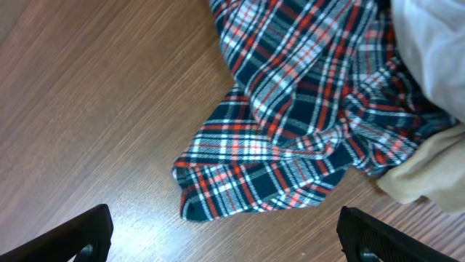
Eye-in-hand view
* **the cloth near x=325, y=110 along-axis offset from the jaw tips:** 11.9 cm
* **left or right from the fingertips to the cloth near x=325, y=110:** right
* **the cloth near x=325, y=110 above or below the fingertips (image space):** above
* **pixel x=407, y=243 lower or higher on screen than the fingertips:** lower
